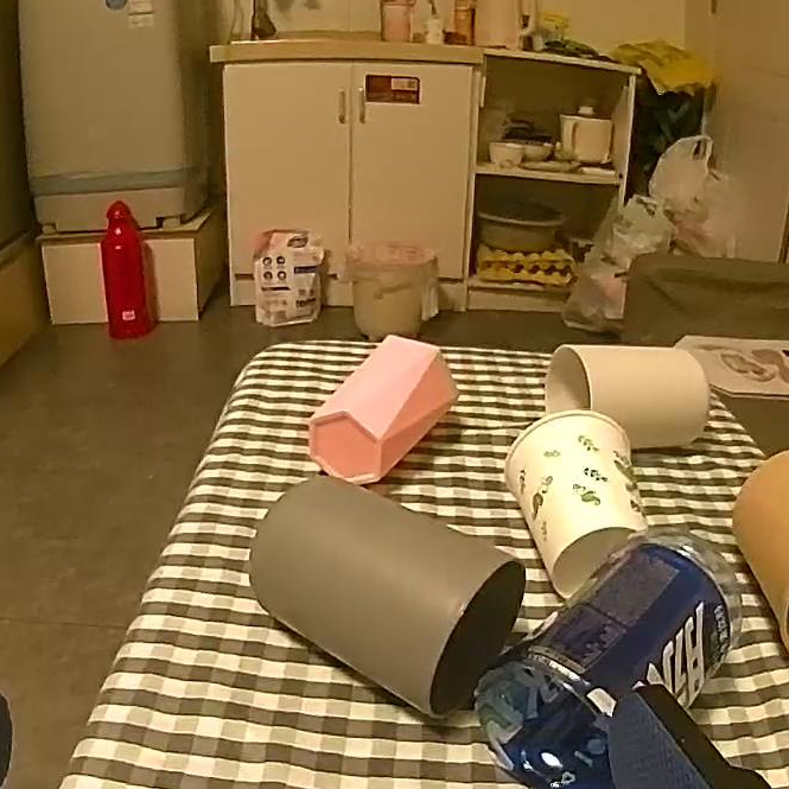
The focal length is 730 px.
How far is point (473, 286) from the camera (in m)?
2.07
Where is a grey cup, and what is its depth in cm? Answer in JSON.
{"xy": [383, 602], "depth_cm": 26.6}
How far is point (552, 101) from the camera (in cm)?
194.9
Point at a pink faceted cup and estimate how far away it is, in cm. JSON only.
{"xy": [380, 412], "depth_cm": 41.2}
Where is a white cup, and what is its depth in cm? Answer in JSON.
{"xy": [632, 394], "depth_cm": 42.6}
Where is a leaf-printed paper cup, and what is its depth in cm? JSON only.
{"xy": [573, 501], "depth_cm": 32.7}
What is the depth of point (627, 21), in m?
1.89
